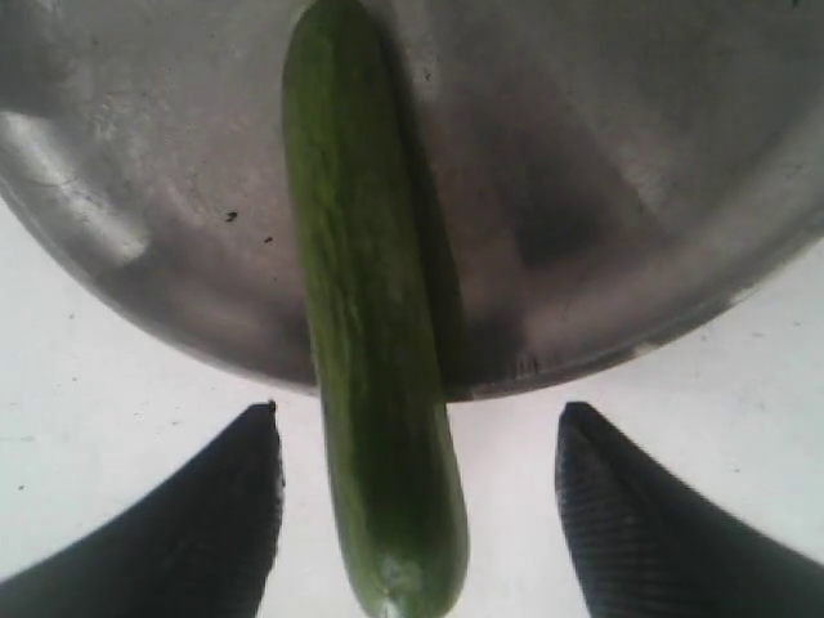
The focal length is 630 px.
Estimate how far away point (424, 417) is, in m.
0.151
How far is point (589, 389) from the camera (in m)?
0.172
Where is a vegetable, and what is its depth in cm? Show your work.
Location: (375, 323)
Edges: (308, 320), (428, 300)
Apparent size = sqrt((428 - 308)**2 + (320 - 300)**2) = 122 px
True size ~ 3.1 cm
Depth = focal length * true size / apparent size = 630 * 3.1 / 122 = 16.0 cm
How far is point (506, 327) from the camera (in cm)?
17.0
